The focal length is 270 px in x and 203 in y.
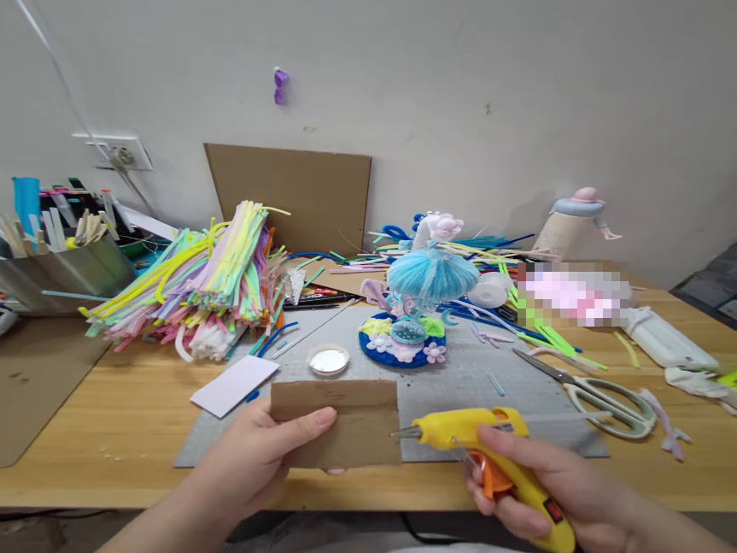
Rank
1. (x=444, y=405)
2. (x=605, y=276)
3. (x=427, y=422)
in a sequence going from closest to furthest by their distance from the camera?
1. (x=427, y=422)
2. (x=444, y=405)
3. (x=605, y=276)

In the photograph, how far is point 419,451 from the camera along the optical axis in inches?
8.14

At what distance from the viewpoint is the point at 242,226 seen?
1.616 ft

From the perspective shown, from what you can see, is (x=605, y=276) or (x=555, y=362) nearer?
(x=555, y=362)

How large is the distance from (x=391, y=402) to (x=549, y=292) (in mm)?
538

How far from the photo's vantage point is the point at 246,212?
526 millimetres

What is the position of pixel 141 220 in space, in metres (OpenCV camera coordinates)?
(-0.487, -0.157, 0.585)

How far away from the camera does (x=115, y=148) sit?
1.675 ft

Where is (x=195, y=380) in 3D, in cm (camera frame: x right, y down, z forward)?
(-22.9, 18.1, 34.8)

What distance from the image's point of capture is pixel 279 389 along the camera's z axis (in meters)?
0.20

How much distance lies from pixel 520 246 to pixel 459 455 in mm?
594

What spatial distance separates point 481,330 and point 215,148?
64.1 centimetres

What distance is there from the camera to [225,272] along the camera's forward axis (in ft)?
1.33

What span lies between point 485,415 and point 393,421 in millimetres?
76

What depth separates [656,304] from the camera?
572 mm

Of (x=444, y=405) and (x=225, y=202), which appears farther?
(x=225, y=202)

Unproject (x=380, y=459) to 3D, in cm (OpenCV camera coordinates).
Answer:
(0.9, 18.1, 19.3)

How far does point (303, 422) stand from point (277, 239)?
0.53 meters

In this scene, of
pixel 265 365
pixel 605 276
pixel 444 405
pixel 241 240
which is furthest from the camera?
pixel 605 276

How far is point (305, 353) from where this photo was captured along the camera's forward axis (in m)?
0.39

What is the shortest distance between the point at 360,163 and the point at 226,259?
1.097 feet

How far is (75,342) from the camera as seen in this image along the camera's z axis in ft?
1.36
